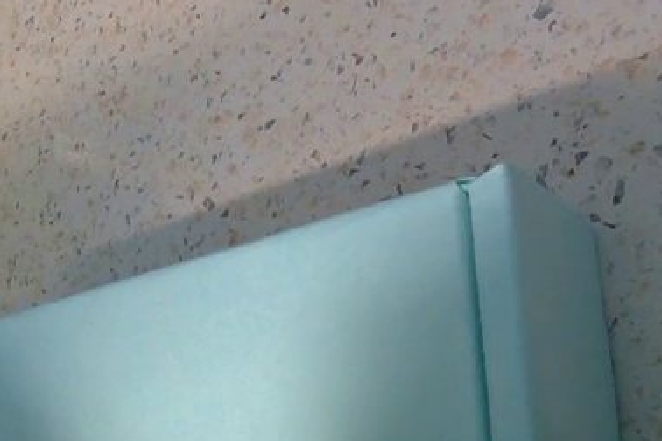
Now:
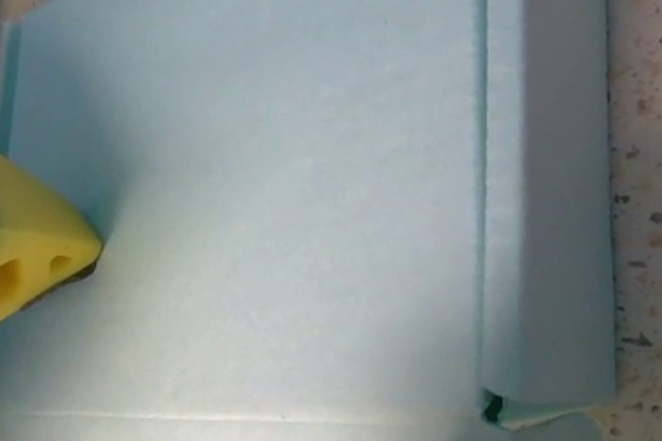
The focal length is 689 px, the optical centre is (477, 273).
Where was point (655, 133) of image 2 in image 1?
out of view
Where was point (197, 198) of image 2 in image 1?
out of view
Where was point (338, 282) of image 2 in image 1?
out of view
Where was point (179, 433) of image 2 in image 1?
out of view
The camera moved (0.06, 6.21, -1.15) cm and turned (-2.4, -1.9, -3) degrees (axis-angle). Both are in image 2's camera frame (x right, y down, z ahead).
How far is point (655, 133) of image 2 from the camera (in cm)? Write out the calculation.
Match in image 1: out of view, so can't triangulate
Depth ≈ 12.7 cm
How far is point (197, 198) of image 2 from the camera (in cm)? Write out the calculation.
Match in image 1: out of view, so can't triangulate
Depth ≈ 13.1 cm
